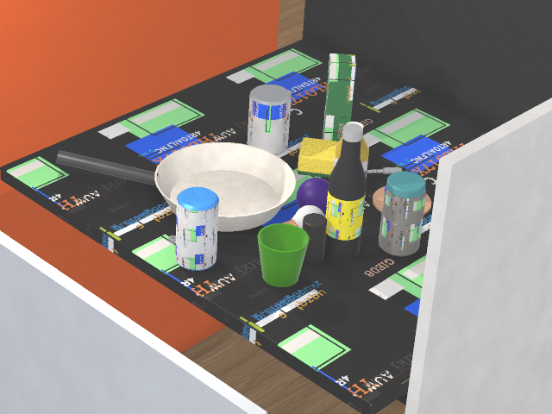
Operator: which one is more distant the bottle at (x=346, y=198) or the surface at (x=333, y=49)
Tell me briefly.
Robot: Farther: the surface at (x=333, y=49)
Operator: From this vantage point, how far off is the pan at (x=217, y=168)? I need it in meters. Round it. Tell me briefly.
Robot: About 2.7 meters from the camera.
Operator: What distance separates the can at (x=269, y=118) from the camera? I need it in meters. Round it. Tell me briefly.
Robot: Somewhere near 2.7 meters.
